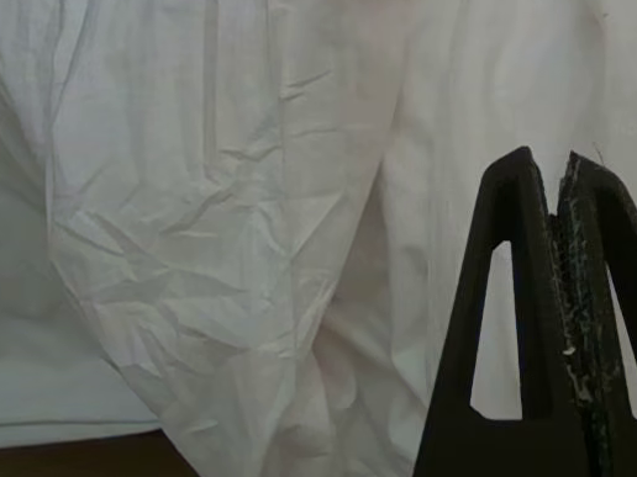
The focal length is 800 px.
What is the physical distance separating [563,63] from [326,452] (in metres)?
0.251

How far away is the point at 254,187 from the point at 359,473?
0.205 meters

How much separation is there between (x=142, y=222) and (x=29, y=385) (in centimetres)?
31.1

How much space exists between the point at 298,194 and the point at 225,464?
0.464ft

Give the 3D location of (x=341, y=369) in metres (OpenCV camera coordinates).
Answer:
(0.014, 0.071, 0.443)

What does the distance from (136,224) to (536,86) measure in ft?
0.623

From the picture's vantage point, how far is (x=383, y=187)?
1.337 ft

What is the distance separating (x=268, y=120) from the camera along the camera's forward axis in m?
0.336

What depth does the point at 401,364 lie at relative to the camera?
426mm

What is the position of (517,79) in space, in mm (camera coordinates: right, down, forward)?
(96, -77, 374)

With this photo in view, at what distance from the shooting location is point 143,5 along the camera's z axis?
1.176ft

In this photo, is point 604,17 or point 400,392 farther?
point 400,392

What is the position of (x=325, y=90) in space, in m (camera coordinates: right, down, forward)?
(0.004, -0.062, 0.337)

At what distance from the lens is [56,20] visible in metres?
0.402

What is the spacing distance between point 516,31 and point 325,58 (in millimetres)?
109

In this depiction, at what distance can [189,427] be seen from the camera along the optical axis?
1.307 ft

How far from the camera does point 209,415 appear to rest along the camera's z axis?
1.265 feet

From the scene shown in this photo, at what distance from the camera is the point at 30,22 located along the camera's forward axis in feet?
1.360

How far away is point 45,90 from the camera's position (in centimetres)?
40.6

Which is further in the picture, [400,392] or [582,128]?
[400,392]
